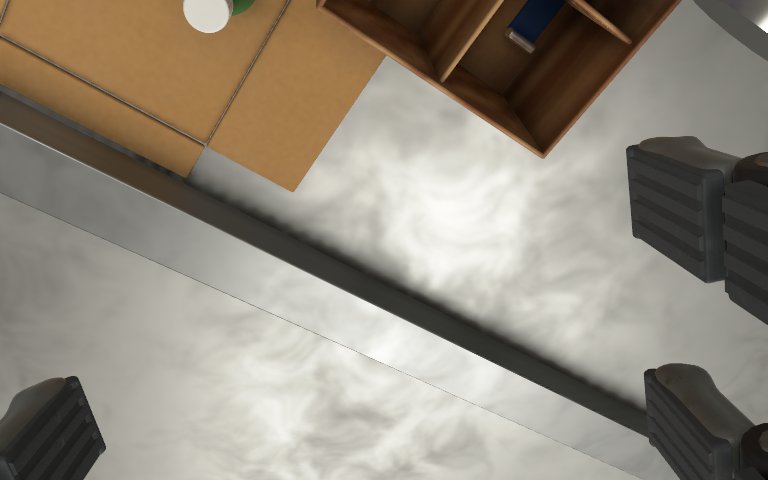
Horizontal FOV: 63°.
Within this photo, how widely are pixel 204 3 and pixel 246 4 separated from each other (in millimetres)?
57

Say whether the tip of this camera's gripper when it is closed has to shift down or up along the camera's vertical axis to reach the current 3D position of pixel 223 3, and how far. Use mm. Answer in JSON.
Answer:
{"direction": "up", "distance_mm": 140}

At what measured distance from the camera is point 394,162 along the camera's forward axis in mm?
456

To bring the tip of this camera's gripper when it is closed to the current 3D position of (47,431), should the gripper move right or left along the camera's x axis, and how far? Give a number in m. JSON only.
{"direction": "left", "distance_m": 0.064}

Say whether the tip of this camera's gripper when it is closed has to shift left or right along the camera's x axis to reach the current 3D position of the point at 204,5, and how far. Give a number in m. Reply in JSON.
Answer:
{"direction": "left", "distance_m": 0.080}

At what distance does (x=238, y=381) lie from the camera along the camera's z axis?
22.11 inches

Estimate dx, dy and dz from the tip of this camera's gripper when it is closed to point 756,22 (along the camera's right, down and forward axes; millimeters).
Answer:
(155, -115, 106)

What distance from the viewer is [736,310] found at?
56.5cm

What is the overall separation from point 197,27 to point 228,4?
0.02 m

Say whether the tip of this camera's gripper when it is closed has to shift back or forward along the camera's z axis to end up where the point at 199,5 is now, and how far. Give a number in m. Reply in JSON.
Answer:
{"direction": "forward", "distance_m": 0.152}

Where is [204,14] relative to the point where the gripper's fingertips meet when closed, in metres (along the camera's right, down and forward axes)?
(-0.081, -0.135, 0.154)

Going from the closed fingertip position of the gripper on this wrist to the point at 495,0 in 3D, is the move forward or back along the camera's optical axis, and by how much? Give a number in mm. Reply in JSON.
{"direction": "forward", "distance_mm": 166}

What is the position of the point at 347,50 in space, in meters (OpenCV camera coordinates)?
(-0.024, -0.123, 0.405)

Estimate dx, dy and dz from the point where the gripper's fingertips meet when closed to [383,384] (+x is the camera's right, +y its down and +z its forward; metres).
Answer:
(0.005, 0.107, 0.434)

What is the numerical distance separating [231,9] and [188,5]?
0.070 feet

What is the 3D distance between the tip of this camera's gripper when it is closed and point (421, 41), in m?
0.29

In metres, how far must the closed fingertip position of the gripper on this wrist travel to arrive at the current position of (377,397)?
0.46

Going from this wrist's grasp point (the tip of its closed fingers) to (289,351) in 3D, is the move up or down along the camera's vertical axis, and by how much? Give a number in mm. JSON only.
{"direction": "down", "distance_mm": 70}

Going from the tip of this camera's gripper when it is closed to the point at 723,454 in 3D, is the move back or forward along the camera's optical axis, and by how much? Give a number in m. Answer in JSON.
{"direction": "back", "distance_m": 0.025}

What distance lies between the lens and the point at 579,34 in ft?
1.24
